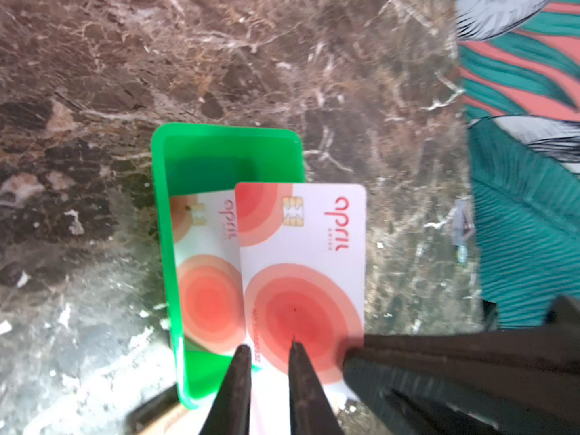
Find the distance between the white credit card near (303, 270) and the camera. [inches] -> From the viewpoint of this photo, the white credit card near (303, 270) is 4.0 inches away.
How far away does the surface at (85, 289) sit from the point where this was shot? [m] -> In camera coordinates, the surface at (85, 289) has a depth of 0.132 metres.
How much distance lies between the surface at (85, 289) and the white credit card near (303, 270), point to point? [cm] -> Measured in 3D, the distance from the surface at (85, 289) to the white credit card near (303, 270) is 11.5 centimetres.
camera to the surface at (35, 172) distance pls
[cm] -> The surface at (35, 172) is at a depth of 11.7 centimetres.
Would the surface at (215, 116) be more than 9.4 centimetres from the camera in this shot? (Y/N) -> Y
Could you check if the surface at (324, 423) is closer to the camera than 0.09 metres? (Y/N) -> Y
